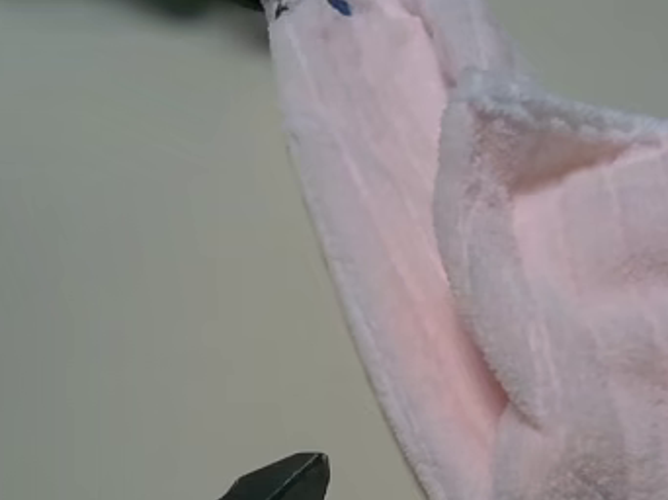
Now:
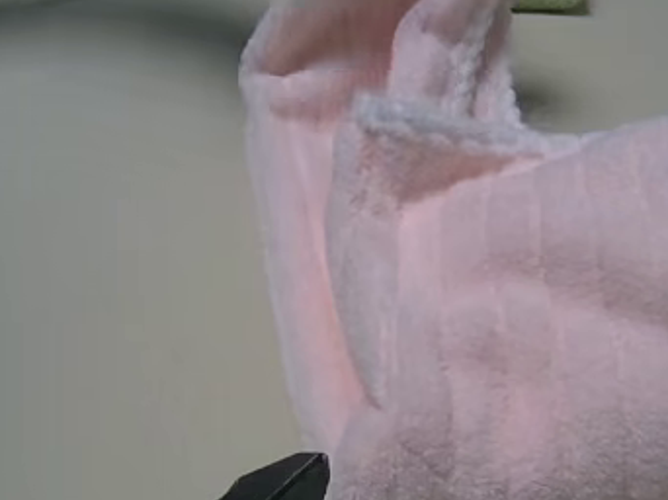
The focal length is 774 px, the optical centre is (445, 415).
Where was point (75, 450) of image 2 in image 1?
[115, 370]
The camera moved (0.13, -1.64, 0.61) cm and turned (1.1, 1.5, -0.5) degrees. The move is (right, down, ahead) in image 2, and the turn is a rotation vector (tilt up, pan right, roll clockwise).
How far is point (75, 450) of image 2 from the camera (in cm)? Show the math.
Same point in image 1: (115, 370)
Lens distortion: small
Corrected for the turn = (115, 370) rotated by (-1.1, -1.5, 0.5) degrees = (91, 381)
Shift in y = 381 - 450 = -69 px
Pixels from centre = 381 - 415 = -34 px
Depth = (focal length * move down - pixels from centre * move ahead) / shift = (774 * (-1.64) - (-34) * 0.61) / (-69) = (-1269.36 - (-20.74)) / (-69) = -1248.62 / (-69) = 18.1 cm
